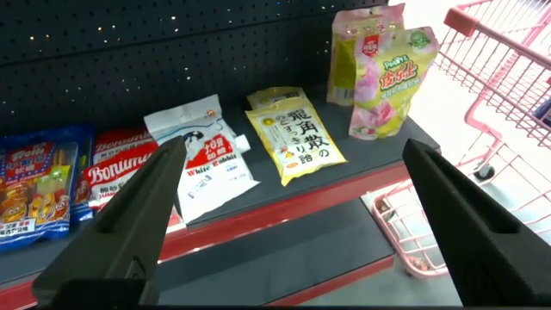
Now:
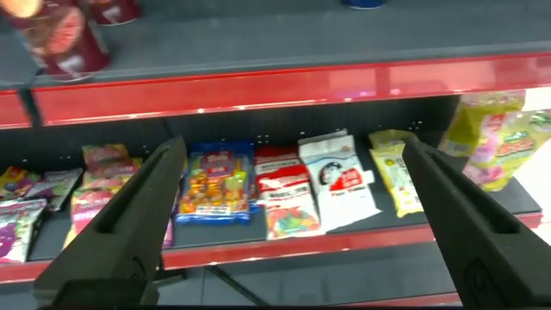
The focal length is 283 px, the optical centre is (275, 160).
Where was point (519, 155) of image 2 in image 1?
[404, 85]
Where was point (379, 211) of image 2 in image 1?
[256, 183]
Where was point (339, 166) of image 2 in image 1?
[200, 135]
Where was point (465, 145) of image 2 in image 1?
[353, 90]
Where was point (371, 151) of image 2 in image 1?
[247, 112]
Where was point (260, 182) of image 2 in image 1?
[89, 174]
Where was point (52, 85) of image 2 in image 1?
out of view
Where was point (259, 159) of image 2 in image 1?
[100, 147]
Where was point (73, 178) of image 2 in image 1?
out of view
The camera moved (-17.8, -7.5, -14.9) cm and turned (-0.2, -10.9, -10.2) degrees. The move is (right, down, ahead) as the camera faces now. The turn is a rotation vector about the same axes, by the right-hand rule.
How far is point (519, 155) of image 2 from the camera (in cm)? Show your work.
Same point in image 1: (404, 85)
Lens distortion: small
Without the rotation = (404, 85) rotated by (0.2, 10.9, 10.2) degrees = (490, 107)
Parallax in y = 107 - 155 = -48 px
Pixels from centre = 107 - 160 = -53 px
Depth = (focal length * move down - pixels from centre * move ahead) / parallax = (283 * (-7.5) - (-53) * (-14.9)) / (-48) = (-2122.5 - 789.7) / (-48) = -2912.2 / (-48) = 60.7 cm
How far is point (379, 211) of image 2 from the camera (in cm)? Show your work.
Same point in image 1: (256, 183)
Lens distortion: small
Without the rotation = (256, 183) rotated by (0.2, 10.9, 10.2) degrees = (306, 183)
Parallax in x = 306 - 379 = -73 px
Pixels from centre = 306 - 275 = 31 px
Depth = (focal length * move right - pixels from centre * move ahead) / parallax = (283 * (-17.8) - 31 * (-14.9)) / (-73) = (-5037.4 - (-461.9)) / (-73) = -4575.5 / (-73) = 62.7 cm
